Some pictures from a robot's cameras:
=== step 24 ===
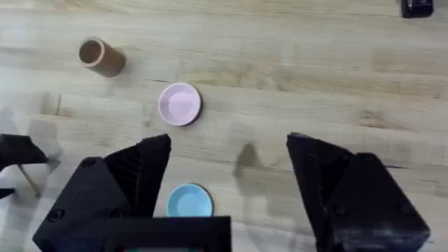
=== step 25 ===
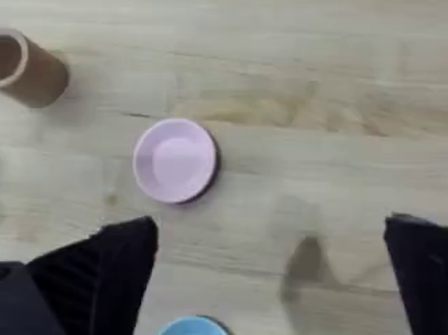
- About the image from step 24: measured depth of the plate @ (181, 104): 46.4 centimetres
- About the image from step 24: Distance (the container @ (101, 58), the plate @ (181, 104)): 15.9 centimetres
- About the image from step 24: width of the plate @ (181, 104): 8.3 centimetres
